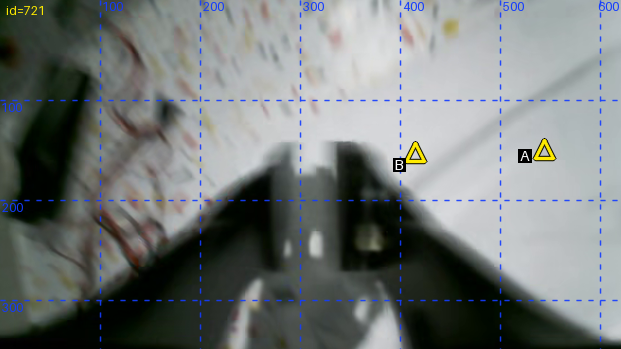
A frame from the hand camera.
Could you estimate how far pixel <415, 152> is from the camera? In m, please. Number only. 0.234
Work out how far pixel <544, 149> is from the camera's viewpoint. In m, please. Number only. 0.204
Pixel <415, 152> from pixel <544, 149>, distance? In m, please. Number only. 0.087
